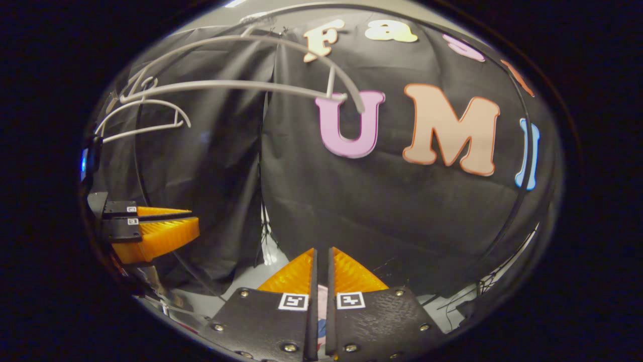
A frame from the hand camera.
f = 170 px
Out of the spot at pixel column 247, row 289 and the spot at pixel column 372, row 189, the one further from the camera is the spot at pixel column 372, row 189.
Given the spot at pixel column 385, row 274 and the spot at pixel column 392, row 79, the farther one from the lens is the spot at pixel column 385, row 274.
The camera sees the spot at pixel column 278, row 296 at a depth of 0.06 meters.
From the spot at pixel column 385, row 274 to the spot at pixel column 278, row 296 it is 0.73 meters.
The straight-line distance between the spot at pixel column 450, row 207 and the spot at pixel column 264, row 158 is 0.88 meters.
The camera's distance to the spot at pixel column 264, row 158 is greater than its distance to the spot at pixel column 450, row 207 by 0.41 meters.
